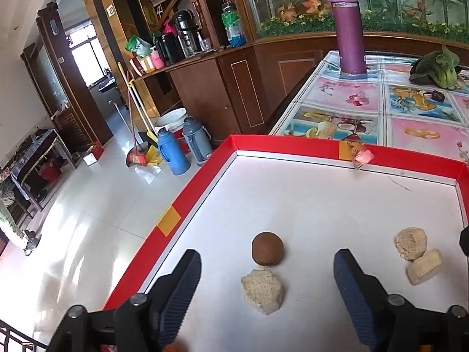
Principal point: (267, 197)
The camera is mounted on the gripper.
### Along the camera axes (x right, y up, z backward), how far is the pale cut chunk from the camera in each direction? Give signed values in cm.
-0.2, -6.1, -13.7

